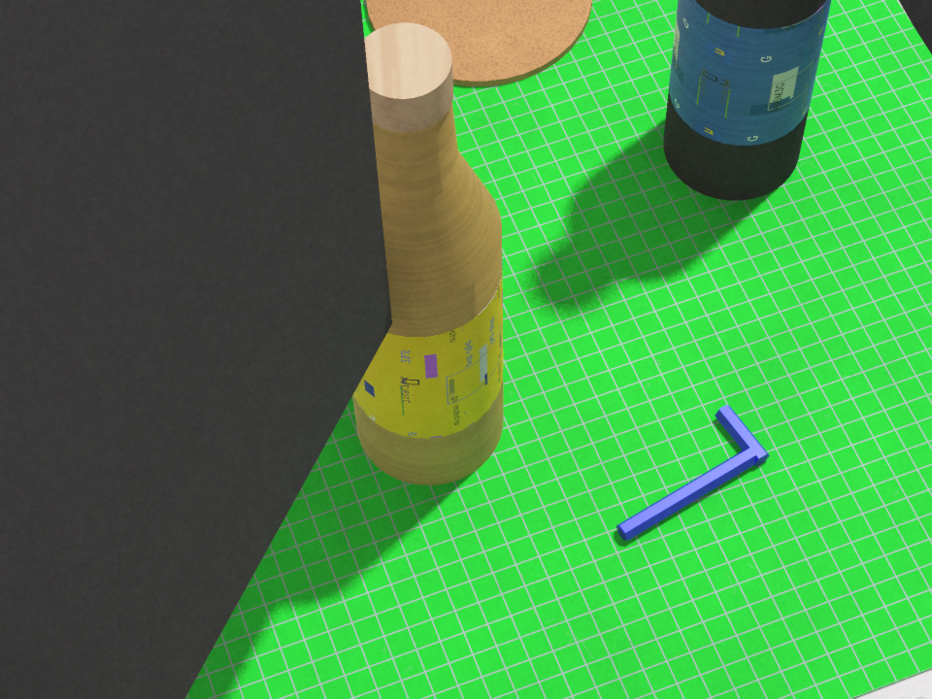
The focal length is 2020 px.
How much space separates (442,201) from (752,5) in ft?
0.569

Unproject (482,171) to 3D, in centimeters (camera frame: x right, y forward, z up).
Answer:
(0.7, 88.6, 7.8)

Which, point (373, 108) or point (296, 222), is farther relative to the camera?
point (373, 108)

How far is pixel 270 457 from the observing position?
62.8cm

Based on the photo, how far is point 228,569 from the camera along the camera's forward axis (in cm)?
62.8

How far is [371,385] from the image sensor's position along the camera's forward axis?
753mm

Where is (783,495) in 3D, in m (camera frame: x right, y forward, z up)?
(0.126, 0.803, -0.058)

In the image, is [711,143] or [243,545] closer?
[243,545]

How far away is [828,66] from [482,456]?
0.254 metres

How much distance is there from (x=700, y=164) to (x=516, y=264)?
0.089 meters

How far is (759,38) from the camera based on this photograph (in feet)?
2.565

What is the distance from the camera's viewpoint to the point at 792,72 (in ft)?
2.644

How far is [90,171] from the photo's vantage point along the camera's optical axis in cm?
43.6

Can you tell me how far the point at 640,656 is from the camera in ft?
2.524

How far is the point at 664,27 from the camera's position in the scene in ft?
3.037

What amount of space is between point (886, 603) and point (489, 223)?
0.739 ft

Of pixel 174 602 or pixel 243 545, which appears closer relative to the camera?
pixel 174 602

